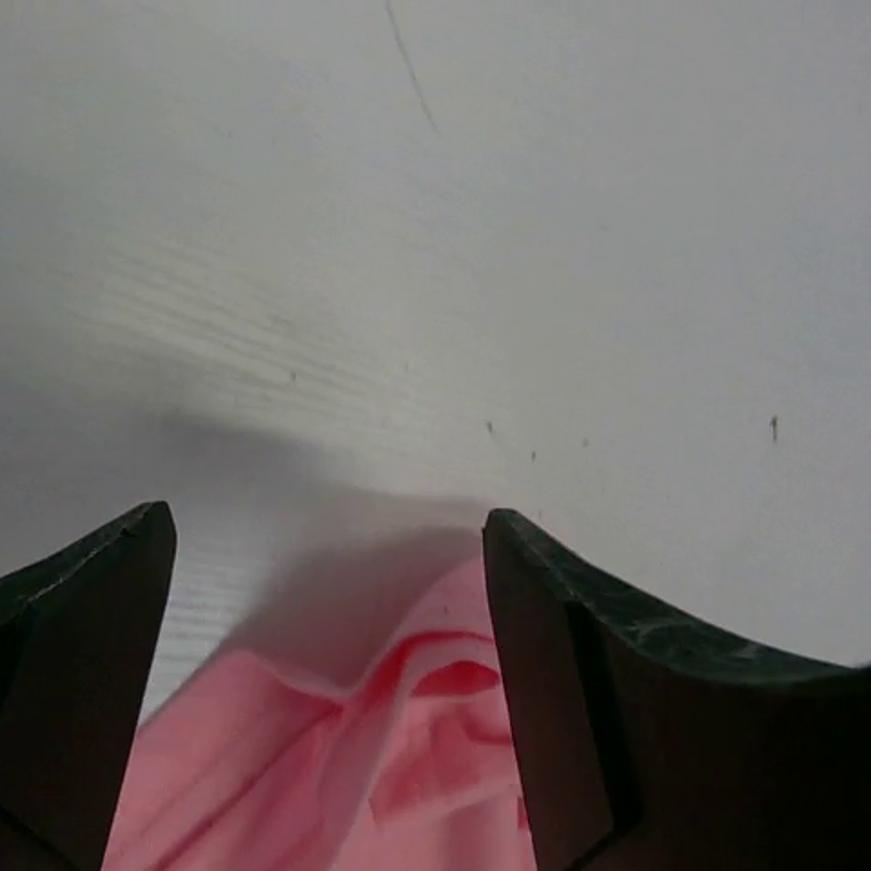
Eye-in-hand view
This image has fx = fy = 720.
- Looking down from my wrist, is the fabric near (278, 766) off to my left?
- Yes.
